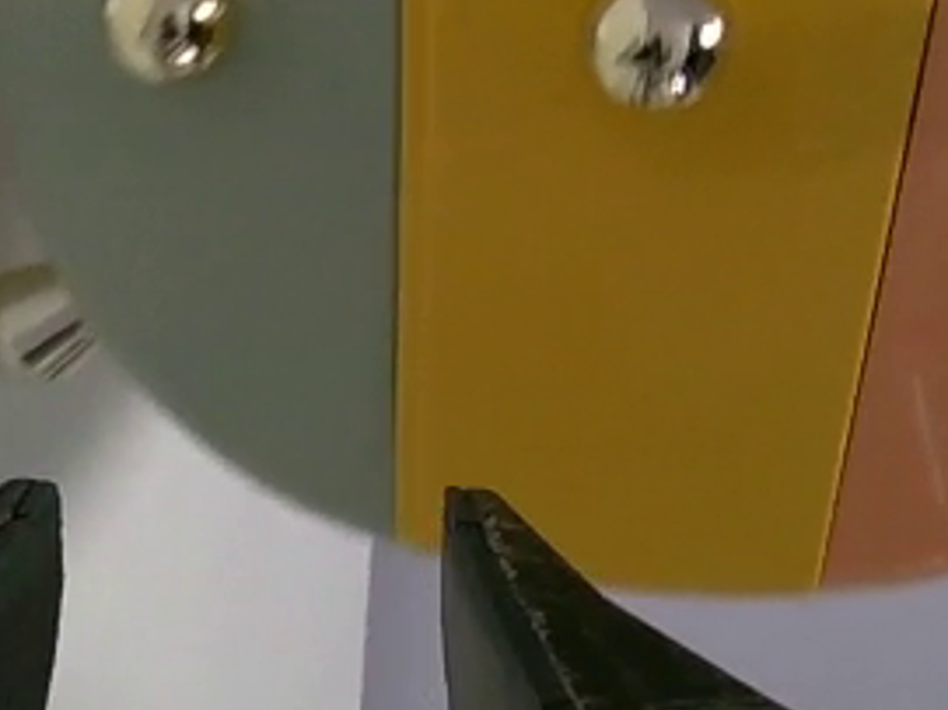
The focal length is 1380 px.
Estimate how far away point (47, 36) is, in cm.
22.8
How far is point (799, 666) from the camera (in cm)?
76.0
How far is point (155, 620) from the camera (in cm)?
42.9
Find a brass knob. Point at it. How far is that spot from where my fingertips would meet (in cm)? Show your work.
Where the fingertips would meet: at (245, 514), depth ~ 14.9 cm
Brass knob: at (655, 40), depth ~ 19.4 cm
Ahead = object depth - fingertip depth = 19.4 - 14.9 = 4.5 cm
Right of the fingertips ~ 5.6 cm
Down from the fingertips ~ -6.2 cm
Distance = sqrt(ahead**2 + right**2 + down**2) = sqrt(4.5**2 + 5.6**2 + (-6.2)**2) = 9.5 cm
